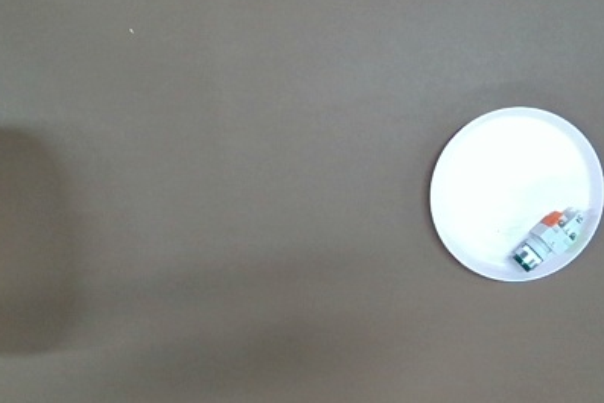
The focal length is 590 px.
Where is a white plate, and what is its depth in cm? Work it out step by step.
Location: (519, 163)
Edges: (518, 108), (518, 280)
Size in pixels = 280 - 108 = 172 px
Real size: about 18.2 cm
Depth = focal length * real size / size in pixels = 590 * 18.2 / 172 = 62.4 cm
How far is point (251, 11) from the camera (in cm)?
61.6
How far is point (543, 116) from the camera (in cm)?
61.5
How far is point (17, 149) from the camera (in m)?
0.636
